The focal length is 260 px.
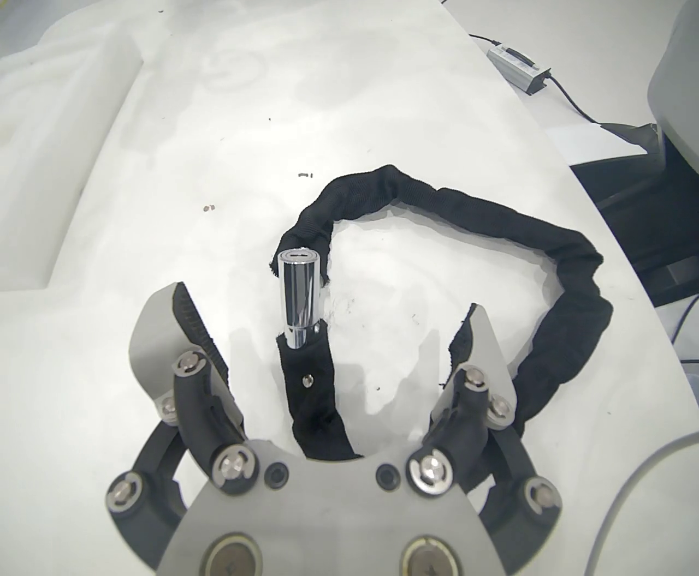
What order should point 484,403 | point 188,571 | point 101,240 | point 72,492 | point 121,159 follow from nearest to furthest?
1. point 188,571
2. point 484,403
3. point 72,492
4. point 101,240
5. point 121,159

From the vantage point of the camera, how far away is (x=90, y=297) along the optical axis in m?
0.18

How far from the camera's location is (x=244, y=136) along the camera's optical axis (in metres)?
0.23

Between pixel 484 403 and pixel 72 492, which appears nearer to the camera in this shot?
pixel 484 403

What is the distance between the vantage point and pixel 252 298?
0.18m

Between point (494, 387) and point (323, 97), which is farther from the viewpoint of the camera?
point (323, 97)

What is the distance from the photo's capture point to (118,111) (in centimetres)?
25.9

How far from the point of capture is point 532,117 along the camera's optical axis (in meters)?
0.22

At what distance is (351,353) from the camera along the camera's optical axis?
159 mm

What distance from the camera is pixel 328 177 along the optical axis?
0.683 ft

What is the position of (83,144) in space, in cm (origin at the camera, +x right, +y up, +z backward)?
(-23.3, 13.7, -22.3)

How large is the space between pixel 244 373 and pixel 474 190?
0.21 m

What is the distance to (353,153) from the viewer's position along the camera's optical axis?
0.21 m

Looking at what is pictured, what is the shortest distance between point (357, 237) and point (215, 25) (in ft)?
1.20

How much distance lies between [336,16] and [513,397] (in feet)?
1.41

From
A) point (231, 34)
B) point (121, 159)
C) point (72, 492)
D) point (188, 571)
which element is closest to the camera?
point (188, 571)

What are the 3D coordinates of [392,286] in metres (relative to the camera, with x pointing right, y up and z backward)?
(0.038, 0.004, -0.173)

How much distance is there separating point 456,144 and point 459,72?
10.2cm

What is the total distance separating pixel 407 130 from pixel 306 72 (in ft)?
0.43

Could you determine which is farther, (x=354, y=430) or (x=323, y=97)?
(x=323, y=97)

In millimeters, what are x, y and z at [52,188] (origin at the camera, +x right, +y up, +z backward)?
(-233, 87, -197)

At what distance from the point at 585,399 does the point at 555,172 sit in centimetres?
17.0

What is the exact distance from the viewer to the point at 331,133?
0.738 ft
